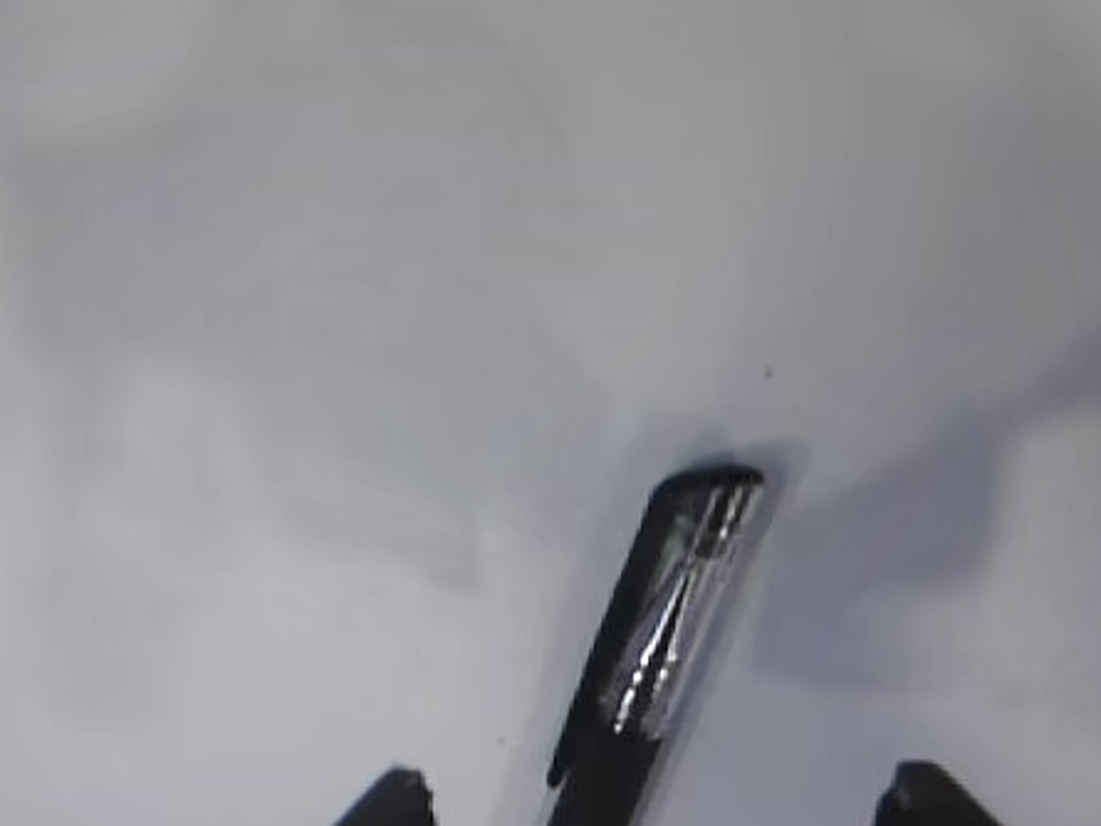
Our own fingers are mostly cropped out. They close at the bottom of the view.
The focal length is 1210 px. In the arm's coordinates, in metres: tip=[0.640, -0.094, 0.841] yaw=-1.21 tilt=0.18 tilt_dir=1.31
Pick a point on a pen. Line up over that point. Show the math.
Pen: at (686, 555)
Going straight down, the gripper lands at: (686, 647)
Offset right in the image ≈ 0.000 m
Offset up in the image ≈ 0.012 m
Image right, in the arm's axes = (cos(yaw), sin(yaw)) = (cos(-1.21), sin(-1.21)) = (0.353, -0.936)
Image up, in the arm's axes = (-sin(yaw), cos(yaw)) = (0.936, 0.353)
Move = offset right × image right + offset up × image up = 0.000 × (0.353, -0.936) + 0.012 × (0.936, 0.353) = (0.011, 0.004) m
Goal = tip + move = (0.640, -0.094) + (0.011, 0.004) = (0.651, -0.090) m
Distance to move = √(0.011² + 0.004²) = 0.012 m
Lined up to begin with (within 0.02 m)? 0.012 < 0.02, so yes
